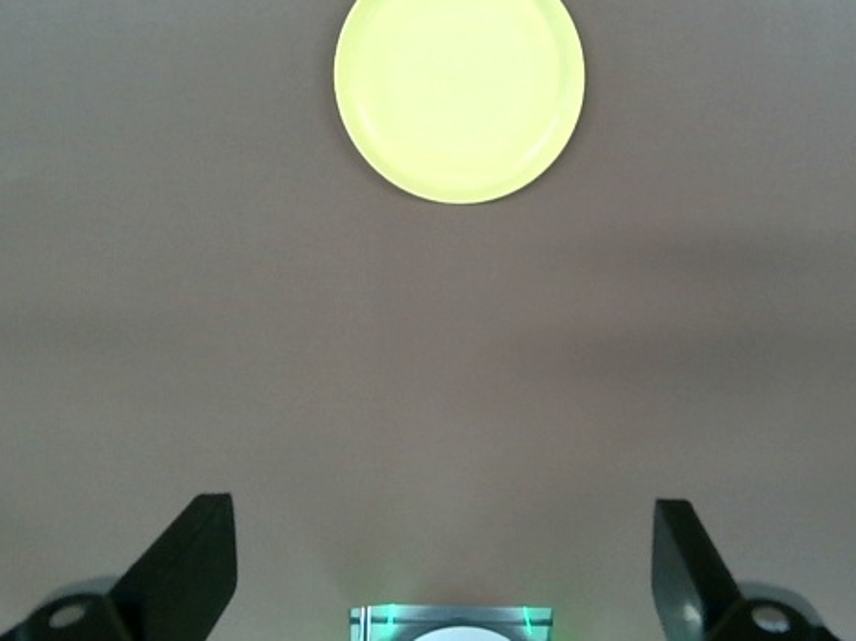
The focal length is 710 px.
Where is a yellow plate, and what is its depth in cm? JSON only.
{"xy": [460, 57], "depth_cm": 53.1}
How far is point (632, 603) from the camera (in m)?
0.683
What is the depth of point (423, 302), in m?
0.586
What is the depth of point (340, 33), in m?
0.524
